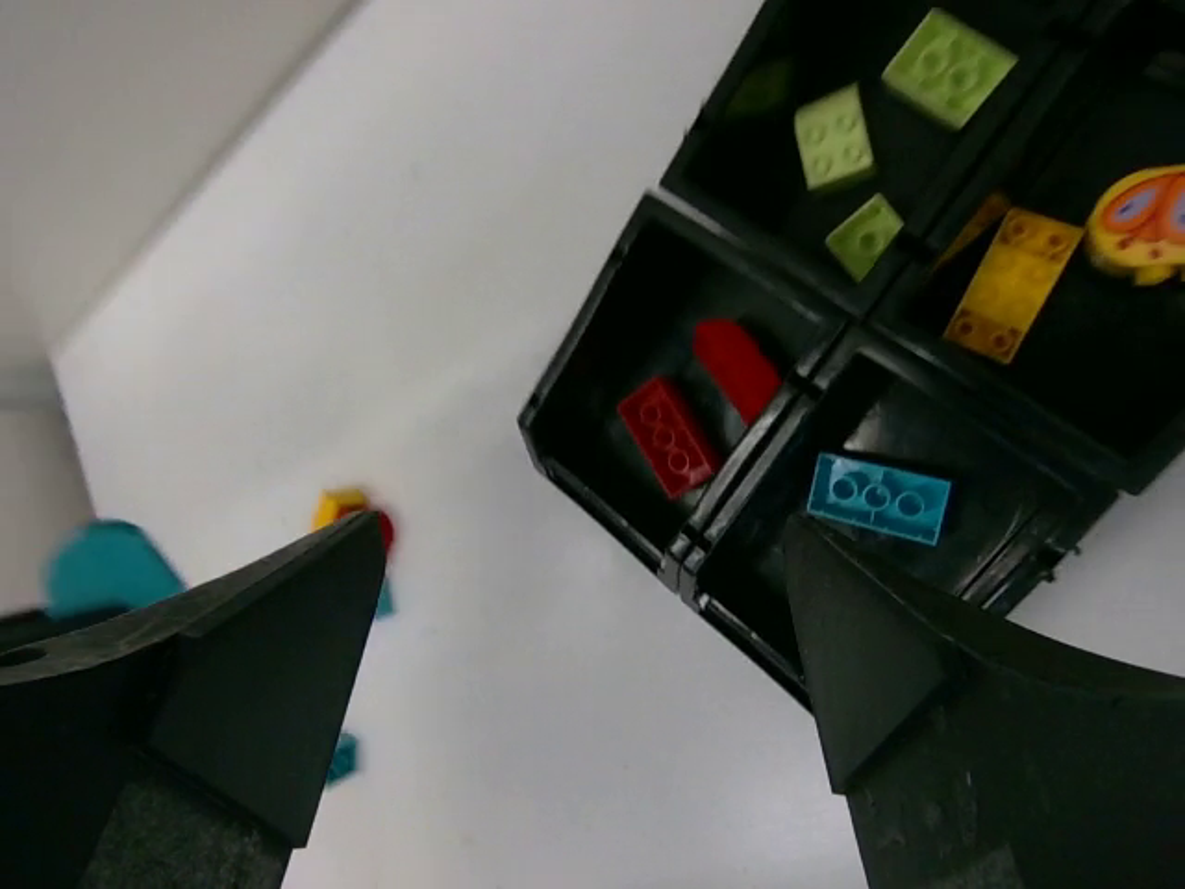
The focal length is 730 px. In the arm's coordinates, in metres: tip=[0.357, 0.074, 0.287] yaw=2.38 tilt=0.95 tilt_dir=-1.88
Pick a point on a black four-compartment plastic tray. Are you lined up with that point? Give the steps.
Black four-compartment plastic tray: pixel (1043, 436)
Where the gripper would land if it went straight down: (861, 458)
Offset right in the picture ≈ 0.080 m
Offset up in the picture ≈ 0.015 m
Picture right, in the arm's axes = (cos(yaw), sin(yaw)) = (cos(2.38), sin(2.38)) = (-0.724, 0.690)
Picture up, in the arm's axes = (-sin(yaw), cos(yaw)) = (-0.690, -0.724)
Move = offset right · picture right + offset up · picture up = 0.080 · (-0.724, 0.690) + 0.015 · (-0.690, -0.724) = (-0.068, 0.044) m
Goal = tip + move = (0.357, 0.074) + (-0.068, 0.044) = (0.289, 0.118) m
Distance to move = √((-0.068)² + 0.044²) = 0.081 m
Lined up (within 0.02 m)? 0.081 ≥ 0.02, so no
